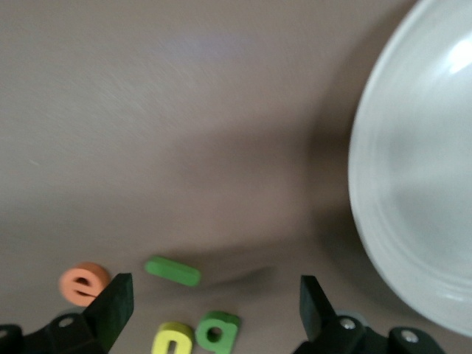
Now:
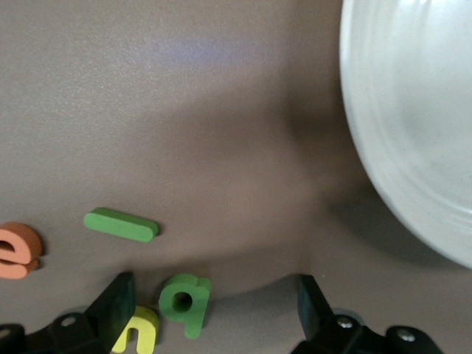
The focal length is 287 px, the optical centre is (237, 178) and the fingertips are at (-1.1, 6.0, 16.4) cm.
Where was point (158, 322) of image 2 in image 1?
[193, 343]
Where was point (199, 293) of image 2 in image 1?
[228, 328]
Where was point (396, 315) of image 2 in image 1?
out of view
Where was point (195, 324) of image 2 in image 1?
[223, 353]
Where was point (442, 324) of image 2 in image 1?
out of view
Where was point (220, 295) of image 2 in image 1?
[246, 331]
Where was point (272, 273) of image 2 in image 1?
[288, 315]
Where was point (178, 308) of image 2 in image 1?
[211, 339]
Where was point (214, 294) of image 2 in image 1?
[241, 330]
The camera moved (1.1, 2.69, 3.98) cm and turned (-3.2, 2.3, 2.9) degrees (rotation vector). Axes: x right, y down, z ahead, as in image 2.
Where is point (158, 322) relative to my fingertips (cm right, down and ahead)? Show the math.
Match in image 1: (193, 343)
Lens distortion: small
With the camera's turn undone = (193, 343) rotated by (3.2, -2.3, -2.9) degrees = (190, 325)
Parallax in x = 190 - 158 = 32 px
Pixels from centre = 190 - 237 = -47 px
Depth = (focal length * move right - pixels from centre * move ahead) / parallax = (287 * 1.1 - (-47) * 3.98) / 32 = (315.7 - (-187.06)) / 32 = 502.76 / 32 = 15.7 cm
Right of the camera = (x - centre x) * depth / focal length = (158 - 237) * 15.7 / 287 = -4.3 cm
Down from the camera = (y - centre y) * depth / focal length = (322 - 178) * 15.7 / 287 = 7.9 cm
From the fingertips = (right, down, depth) - fingertips = (-4.3, 7.9, 15.7) - (-1.1, 6.0, 16.4) = (-3.2, 1.9, -0.7) cm
Would the fingertips close on that exact spot? no
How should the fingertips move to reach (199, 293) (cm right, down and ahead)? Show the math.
Match in image 1: (228, 328)
Lens distortion: small
With the camera's turn undone = (228, 328) rotated by (3.2, -2.3, -2.9) degrees = (224, 309)
Parallax in x = 224 - 199 = 25 px
Pixels from centre = 224 - 237 = -13 px
Depth = (focal length * move right - pixels from centre * move ahead) / parallax = (287 * 1.1 - (-13) * 3.98) / 25 = (315.7 - (-51.74)) / 25 = 367.44 / 25 = 14.7 cm
Right of the camera = (x - centre x) * depth / focal length = (199 - 237) * 14.7 / 287 = -1.9 cm
Down from the camera = (y - centre y) * depth / focal length = (293 - 178) * 14.7 / 287 = 5.9 cm
From the fingertips = (right, down, depth) - fingertips = (-1.9, 5.9, 14.7) - (-1.1, 6.0, 16.4) = (-0.8, -0.1, -1.7) cm
Would the fingertips close on that exact spot? yes
